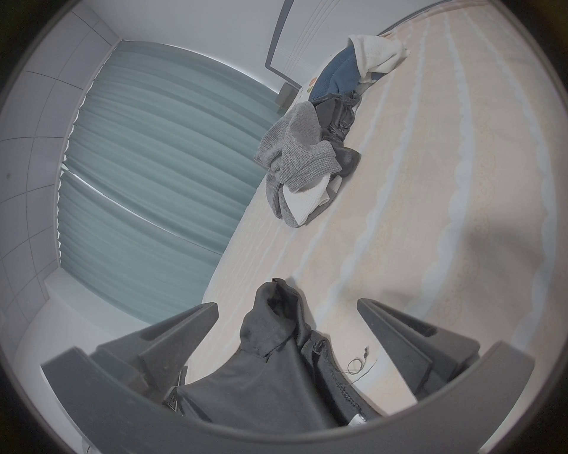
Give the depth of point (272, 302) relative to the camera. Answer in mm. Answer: Its depth is about 179 mm.
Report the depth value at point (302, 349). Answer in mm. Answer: About 132 mm from the camera.
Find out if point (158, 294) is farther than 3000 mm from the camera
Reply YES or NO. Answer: NO
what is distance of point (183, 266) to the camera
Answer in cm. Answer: Somewhere near 147.7 cm.
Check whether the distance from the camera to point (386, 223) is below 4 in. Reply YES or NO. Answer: NO
